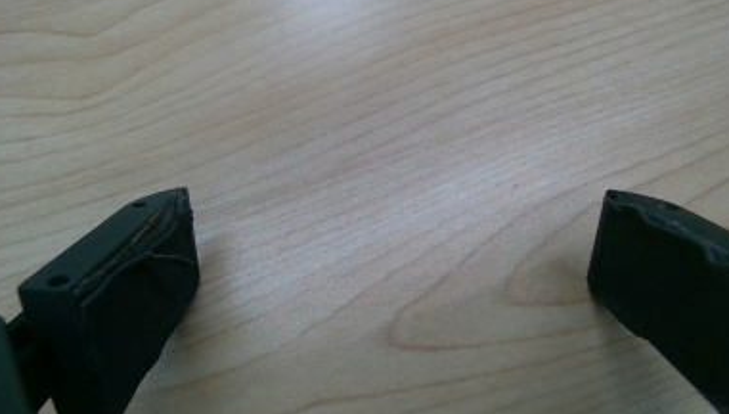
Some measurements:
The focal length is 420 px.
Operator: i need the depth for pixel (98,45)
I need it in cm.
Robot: Approx. 12.4 centimetres
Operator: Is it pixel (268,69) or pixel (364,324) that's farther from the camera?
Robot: Pixel (268,69)
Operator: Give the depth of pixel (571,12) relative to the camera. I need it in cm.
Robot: Approx. 13.3 centimetres
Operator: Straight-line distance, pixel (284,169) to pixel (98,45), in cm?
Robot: Approx. 7.5 centimetres
